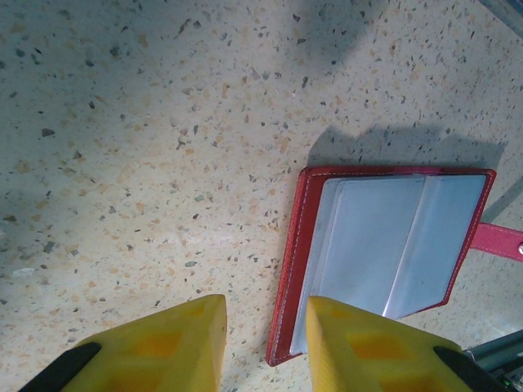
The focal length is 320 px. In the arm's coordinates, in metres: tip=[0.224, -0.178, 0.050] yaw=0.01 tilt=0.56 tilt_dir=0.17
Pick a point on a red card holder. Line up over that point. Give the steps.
Red card holder: pixel (496, 240)
Spot straight below the gripper: (212, 248)
Gap right in the image: about 0.209 m
Gap up in the image: about -0.050 m, after correcting for the viewing angle (in raw pixels, the point is above the landing spot)
Image right, in the arm's axes = (cos(yaw), sin(yaw)) = (cos(0.01), sin(0.01)) = (1.000, 0.010)
Image up, in the arm's axes = (-sin(yaw), cos(yaw)) = (-0.010, 1.000)
Move = gap right * image right + gap up * image up = 0.209 * (1.000, 0.010) + (-0.050) * (-0.010, 1.000) = (0.209, -0.048) m
Goal = tip + move = (0.224, -0.178) + (0.209, -0.048) = (0.433, -0.226) m
Length of the move = sqrt(0.209^2 + (-0.048)^2) = 0.214 m
Lined up before the move (within 0.02 m)? 0.214 >= 0.02, so no
